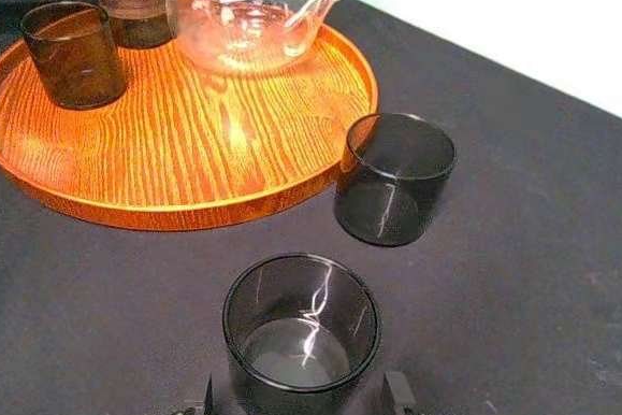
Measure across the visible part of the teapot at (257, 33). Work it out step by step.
Actual size ~ 12.8 cm
Edges: (173, 33), (316, 33)
Size in the image = 316 - 173 = 143 px
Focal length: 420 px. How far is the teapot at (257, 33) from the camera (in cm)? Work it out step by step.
Depth = focal length * actual size / size in the image = 420 * 12.8 / 143 = 37.6 cm
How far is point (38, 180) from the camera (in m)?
0.291
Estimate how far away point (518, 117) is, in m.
0.374
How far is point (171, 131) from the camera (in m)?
0.335
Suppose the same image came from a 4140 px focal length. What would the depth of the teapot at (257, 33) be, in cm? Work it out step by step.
Depth = focal length * actual size / size in the image = 4140 * 12.8 / 143 = 370.6 cm
